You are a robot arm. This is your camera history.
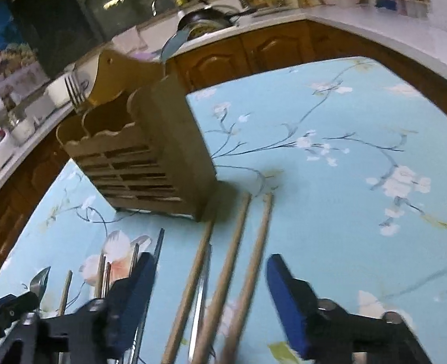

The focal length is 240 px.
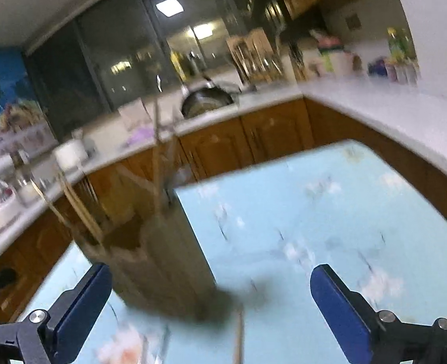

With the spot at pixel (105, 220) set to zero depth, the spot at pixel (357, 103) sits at 14 inches.
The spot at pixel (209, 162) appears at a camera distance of 54 inches.
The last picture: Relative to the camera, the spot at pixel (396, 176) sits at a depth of 14 inches.
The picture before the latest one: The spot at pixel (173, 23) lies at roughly 57 inches from the camera.
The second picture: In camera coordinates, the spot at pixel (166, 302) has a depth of 10 inches.
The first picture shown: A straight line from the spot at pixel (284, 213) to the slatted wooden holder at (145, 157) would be 5 inches long.
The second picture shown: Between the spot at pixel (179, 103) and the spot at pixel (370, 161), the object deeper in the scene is the spot at pixel (179, 103).
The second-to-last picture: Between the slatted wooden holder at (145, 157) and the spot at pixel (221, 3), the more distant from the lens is the spot at pixel (221, 3).
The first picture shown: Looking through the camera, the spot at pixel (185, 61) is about 46 inches away.
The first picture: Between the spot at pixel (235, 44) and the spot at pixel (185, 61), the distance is 11 inches.
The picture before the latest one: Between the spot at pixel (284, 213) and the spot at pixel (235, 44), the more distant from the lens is the spot at pixel (235, 44).
